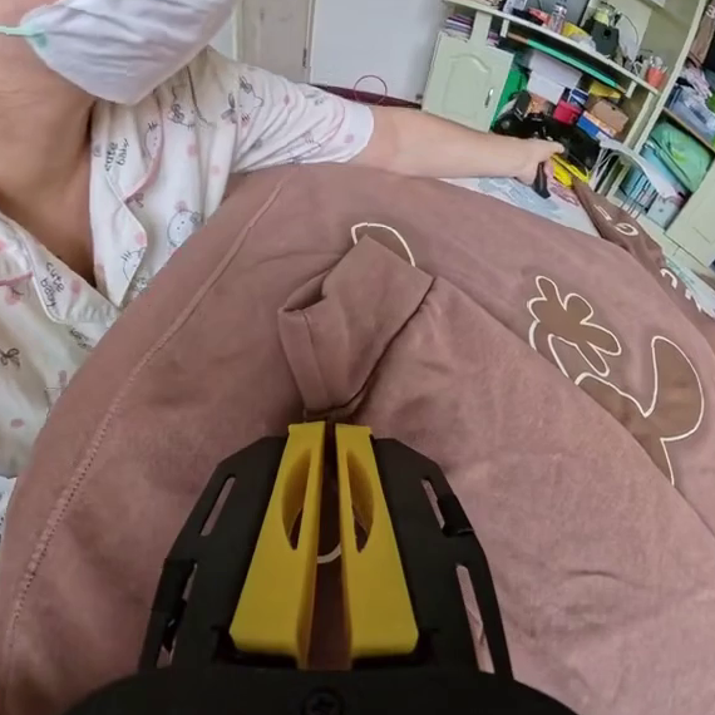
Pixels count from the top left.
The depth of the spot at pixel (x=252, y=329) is 344 millimeters.
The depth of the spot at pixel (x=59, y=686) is 120 millimeters.
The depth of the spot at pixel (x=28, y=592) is 156 millimeters.
